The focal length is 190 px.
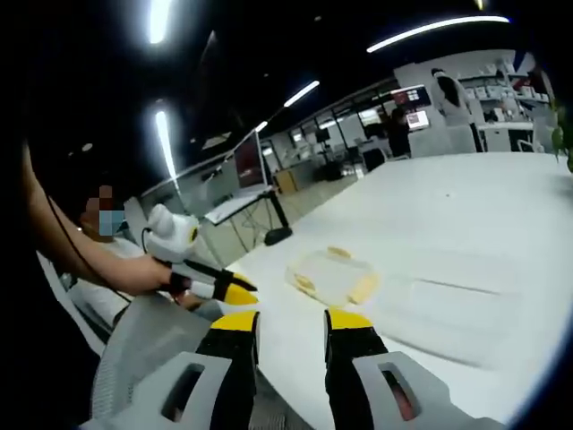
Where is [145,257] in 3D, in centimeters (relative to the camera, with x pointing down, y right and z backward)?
(5.5, -21.5, -21.8)

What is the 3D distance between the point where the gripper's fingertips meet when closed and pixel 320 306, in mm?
181

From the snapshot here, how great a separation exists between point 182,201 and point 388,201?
5.26m

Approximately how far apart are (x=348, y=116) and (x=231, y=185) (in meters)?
3.78

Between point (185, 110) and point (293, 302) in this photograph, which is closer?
point (293, 302)

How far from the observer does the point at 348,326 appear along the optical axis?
0.08 m

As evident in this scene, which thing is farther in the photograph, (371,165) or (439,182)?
(371,165)

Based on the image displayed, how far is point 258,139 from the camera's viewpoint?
67.4 centimetres

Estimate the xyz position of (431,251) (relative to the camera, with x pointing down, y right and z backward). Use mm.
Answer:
(56, 257, -271)

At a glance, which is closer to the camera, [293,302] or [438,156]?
[293,302]

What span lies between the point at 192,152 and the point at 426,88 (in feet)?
18.23

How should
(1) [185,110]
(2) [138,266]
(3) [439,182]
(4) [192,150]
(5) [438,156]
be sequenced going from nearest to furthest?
1. (2) [138,266]
2. (3) [439,182]
3. (5) [438,156]
4. (1) [185,110]
5. (4) [192,150]

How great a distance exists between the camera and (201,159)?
4.76m

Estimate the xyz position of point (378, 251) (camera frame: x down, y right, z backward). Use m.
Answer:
(0.063, 0.179, -0.351)

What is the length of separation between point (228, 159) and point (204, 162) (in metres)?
0.72

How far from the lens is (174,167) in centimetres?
446.7

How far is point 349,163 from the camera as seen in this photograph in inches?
191.48

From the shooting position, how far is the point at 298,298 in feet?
1.05

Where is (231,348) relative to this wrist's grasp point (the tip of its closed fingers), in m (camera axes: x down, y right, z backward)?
(-0.001, -0.036, 0.064)

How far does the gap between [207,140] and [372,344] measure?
513.4cm

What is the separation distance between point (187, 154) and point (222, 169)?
1.12m

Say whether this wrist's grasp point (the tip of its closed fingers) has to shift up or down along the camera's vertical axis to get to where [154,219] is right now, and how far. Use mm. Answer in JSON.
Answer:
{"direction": "up", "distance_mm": 57}

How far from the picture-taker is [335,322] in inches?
3.41

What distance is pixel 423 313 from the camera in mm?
180

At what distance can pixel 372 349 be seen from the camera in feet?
0.20

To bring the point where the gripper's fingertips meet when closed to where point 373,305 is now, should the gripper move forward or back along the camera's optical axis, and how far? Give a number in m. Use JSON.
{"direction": "forward", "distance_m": 0.111}

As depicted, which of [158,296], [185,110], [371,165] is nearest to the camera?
[158,296]
